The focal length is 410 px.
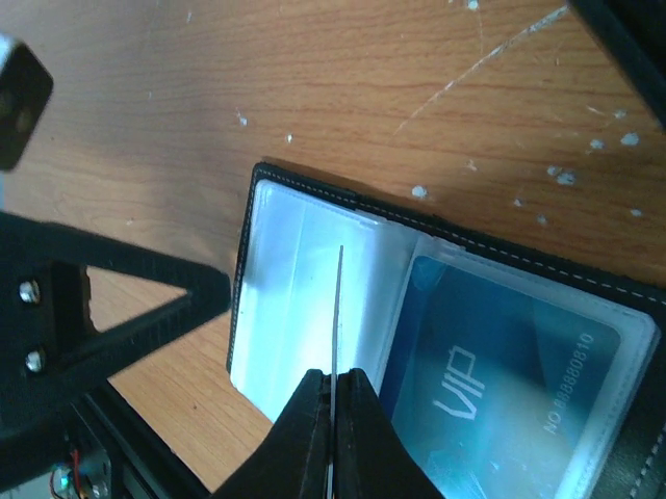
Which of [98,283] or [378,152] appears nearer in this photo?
[378,152]

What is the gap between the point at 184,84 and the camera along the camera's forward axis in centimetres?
21.2

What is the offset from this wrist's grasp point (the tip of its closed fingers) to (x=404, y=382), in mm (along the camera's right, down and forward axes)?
(21, 10, 32)

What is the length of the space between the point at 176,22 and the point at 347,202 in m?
0.153

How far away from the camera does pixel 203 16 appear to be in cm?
19.7

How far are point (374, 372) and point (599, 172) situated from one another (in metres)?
0.087

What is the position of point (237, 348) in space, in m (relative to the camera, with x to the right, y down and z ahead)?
(-0.043, 0.046, 0.184)

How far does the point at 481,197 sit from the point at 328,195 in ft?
0.177

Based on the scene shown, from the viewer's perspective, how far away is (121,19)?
25.4cm

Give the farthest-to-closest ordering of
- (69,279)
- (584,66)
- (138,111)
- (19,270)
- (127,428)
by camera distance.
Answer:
(127,428) > (138,111) > (69,279) > (19,270) > (584,66)

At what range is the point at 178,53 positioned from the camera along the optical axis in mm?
214

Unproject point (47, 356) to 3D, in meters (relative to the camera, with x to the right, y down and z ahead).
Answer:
(-0.091, 0.035, 0.128)

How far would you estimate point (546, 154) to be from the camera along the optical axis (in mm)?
104

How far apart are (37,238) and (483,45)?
5.59 inches

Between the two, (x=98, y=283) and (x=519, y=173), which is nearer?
(x=519, y=173)

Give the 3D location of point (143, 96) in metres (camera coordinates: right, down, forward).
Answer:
(-0.114, -0.091, 0.243)

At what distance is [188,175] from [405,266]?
0.464ft

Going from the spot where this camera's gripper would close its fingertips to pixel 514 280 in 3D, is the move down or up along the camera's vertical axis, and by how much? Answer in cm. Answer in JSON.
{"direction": "up", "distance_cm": 2.4}

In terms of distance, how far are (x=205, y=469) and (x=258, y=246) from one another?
5.95 inches

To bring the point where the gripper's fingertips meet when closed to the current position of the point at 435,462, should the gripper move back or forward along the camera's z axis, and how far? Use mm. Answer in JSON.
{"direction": "forward", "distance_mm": 26}

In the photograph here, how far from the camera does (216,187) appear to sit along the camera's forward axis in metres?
0.201

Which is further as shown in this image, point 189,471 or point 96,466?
point 96,466

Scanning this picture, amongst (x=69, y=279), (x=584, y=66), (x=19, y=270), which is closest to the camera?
(x=584, y=66)

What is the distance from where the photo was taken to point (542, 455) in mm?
103

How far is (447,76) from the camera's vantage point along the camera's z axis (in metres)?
0.120

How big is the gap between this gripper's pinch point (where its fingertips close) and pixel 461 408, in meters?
0.043

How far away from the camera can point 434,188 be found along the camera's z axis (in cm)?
12.6
